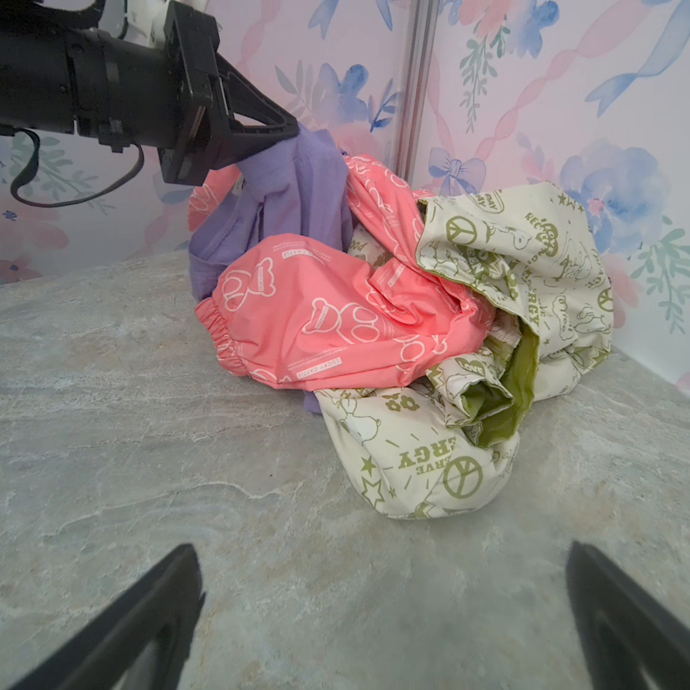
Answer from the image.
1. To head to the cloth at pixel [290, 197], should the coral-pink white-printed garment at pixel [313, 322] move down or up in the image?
up
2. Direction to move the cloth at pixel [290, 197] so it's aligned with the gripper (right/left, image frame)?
right
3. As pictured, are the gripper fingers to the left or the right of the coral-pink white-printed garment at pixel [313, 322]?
right
